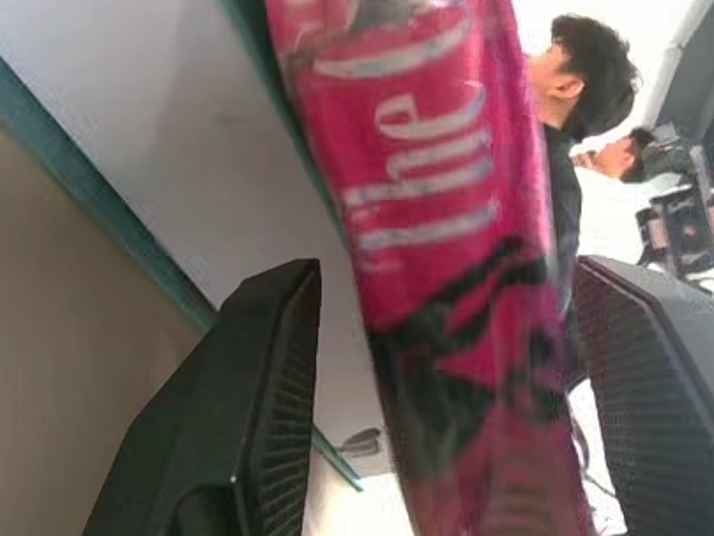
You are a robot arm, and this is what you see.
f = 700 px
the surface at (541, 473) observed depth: 85 millimeters
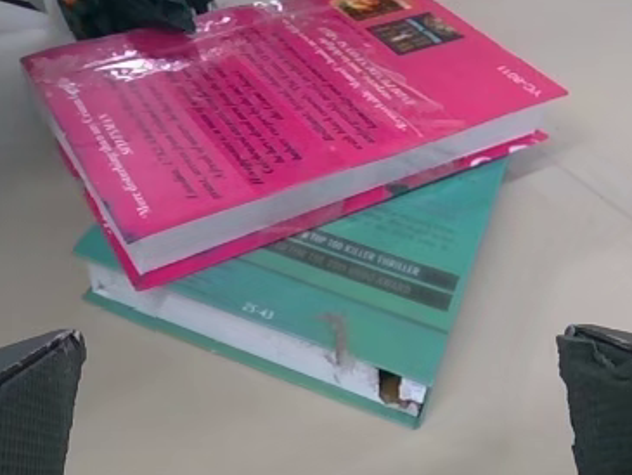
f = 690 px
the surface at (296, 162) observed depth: 321 millimeters
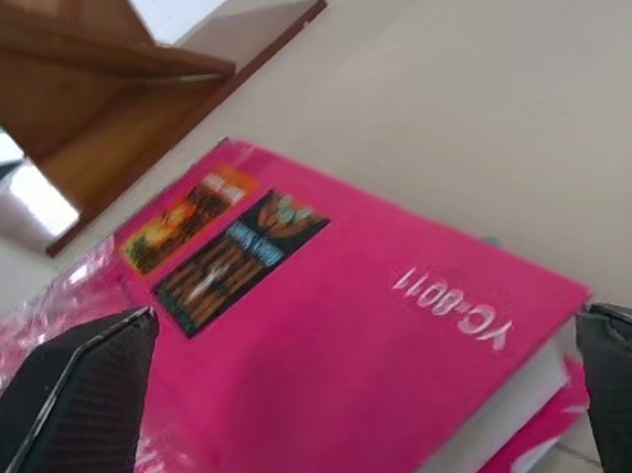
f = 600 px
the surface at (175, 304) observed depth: 181 millimeters
